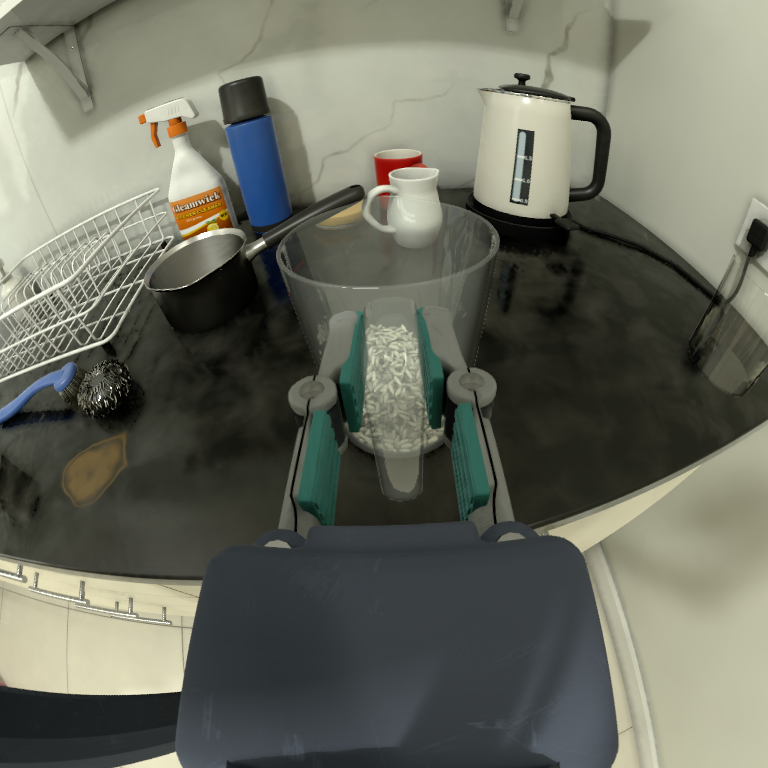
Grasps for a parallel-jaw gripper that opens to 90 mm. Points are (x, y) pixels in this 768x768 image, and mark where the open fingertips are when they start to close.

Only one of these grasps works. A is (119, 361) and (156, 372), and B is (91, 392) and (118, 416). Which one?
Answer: B

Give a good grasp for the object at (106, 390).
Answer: [[86, 422], [138, 366]]

